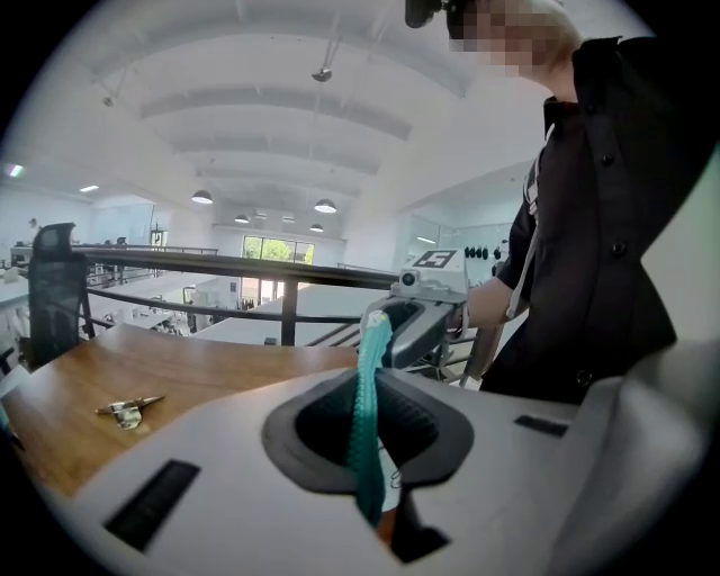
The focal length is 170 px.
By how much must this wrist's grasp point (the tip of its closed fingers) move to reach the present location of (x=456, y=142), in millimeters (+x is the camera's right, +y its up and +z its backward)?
(1221, 1873, -1485)

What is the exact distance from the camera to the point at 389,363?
5.04 inches

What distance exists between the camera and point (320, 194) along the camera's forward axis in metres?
4.822

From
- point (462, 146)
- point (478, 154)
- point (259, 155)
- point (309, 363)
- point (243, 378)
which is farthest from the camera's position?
point (259, 155)

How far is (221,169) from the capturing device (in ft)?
10.887

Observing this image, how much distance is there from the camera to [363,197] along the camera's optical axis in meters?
4.780

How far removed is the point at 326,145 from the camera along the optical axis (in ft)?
10.070

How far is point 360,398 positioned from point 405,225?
3.662 m

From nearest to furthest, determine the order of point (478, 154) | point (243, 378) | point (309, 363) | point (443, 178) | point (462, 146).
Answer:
point (243, 378)
point (309, 363)
point (478, 154)
point (462, 146)
point (443, 178)

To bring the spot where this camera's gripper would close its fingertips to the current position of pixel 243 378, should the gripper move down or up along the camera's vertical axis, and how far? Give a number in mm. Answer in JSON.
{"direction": "down", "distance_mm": 189}

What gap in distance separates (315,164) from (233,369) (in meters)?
4.624

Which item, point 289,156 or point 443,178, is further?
point 289,156

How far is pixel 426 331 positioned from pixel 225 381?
18.74 inches

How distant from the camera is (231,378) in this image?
13.35 inches

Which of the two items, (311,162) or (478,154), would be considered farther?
(311,162)

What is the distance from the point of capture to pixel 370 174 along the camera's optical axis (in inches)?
154.51

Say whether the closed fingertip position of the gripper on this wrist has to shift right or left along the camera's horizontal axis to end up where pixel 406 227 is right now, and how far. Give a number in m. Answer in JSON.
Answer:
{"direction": "right", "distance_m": 0.980}

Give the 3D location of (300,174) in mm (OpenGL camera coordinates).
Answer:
(-1609, 3028, -4037)

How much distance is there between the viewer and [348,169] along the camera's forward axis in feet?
12.407

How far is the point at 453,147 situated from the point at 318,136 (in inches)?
105.58

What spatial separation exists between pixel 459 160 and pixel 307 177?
13.097 feet

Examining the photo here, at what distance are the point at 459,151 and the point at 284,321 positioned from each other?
2.521 metres

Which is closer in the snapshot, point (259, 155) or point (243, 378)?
point (243, 378)

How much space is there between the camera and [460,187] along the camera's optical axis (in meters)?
1.701

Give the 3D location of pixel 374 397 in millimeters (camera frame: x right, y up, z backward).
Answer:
(9, -70, -93)

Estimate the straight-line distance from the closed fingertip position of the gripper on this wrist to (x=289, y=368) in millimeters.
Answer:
439

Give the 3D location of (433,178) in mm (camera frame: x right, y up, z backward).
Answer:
(1055, 1523, -2067)
